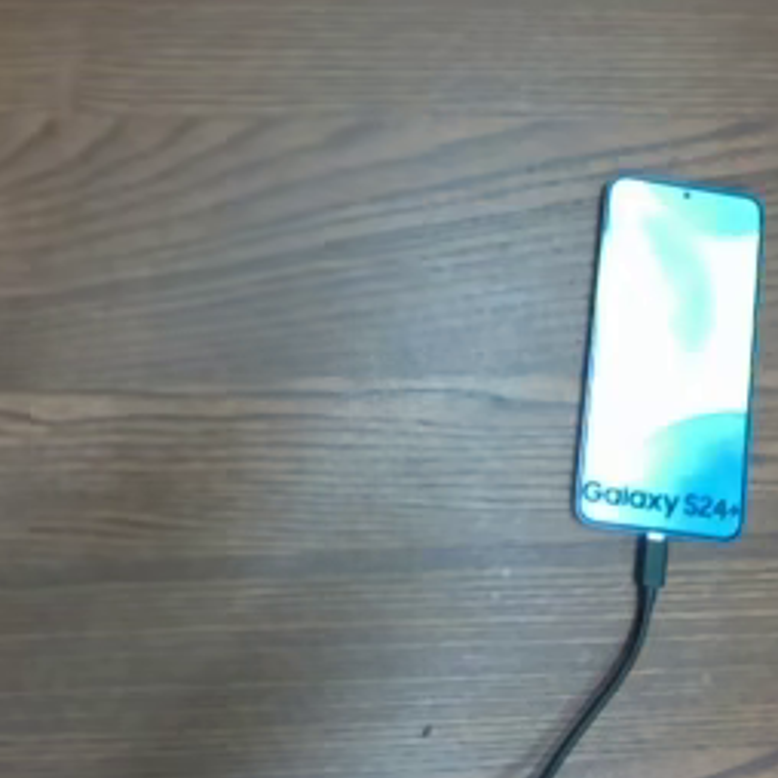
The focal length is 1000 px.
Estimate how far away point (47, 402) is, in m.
0.42
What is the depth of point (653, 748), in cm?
42.1
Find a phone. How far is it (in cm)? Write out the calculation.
Pixel: (675, 356)
Opposite edges: (655, 535), (687, 187)
Apparent size = √((687 − 655)² + (535 − 187)²) = 349 px
Actual size ≈ 15.7 cm
Distance = focal length × actual size ÷ apparent size = 1000 × 15.7 ÷ 349 = 45.0 cm
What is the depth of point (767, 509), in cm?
44.6
